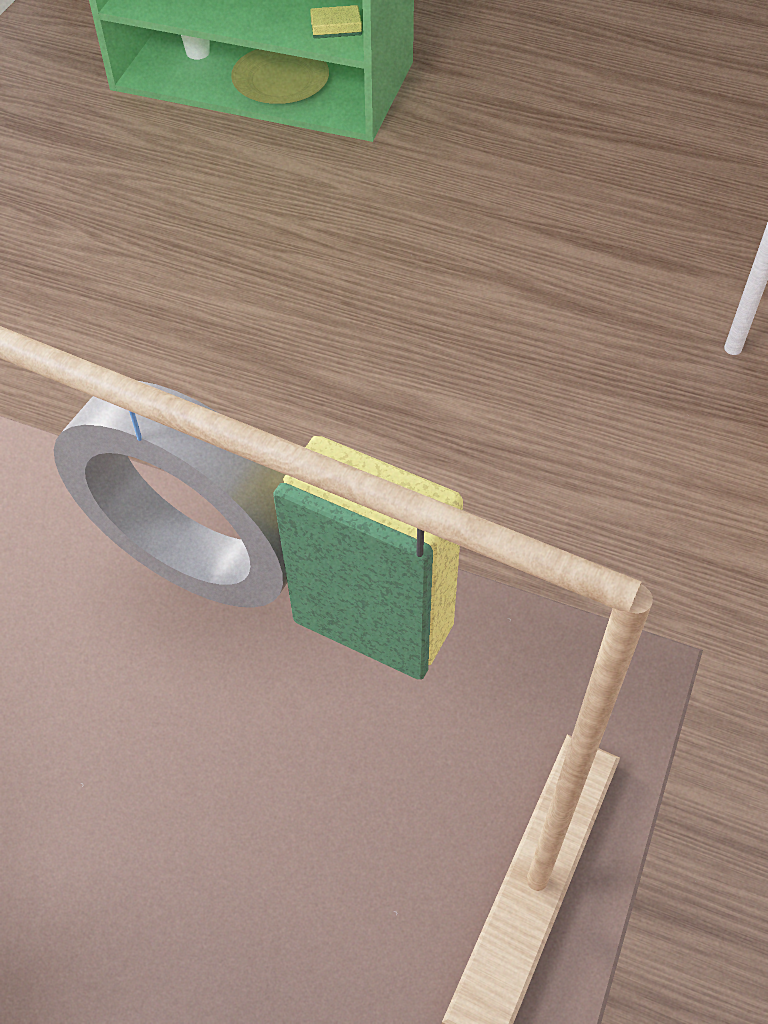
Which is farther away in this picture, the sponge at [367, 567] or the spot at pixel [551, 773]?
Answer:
the spot at pixel [551, 773]
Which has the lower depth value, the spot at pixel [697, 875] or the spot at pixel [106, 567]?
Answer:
the spot at pixel [106, 567]
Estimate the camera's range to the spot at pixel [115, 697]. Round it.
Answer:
about 64 centimeters
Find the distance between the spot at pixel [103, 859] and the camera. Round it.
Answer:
about 59 centimeters
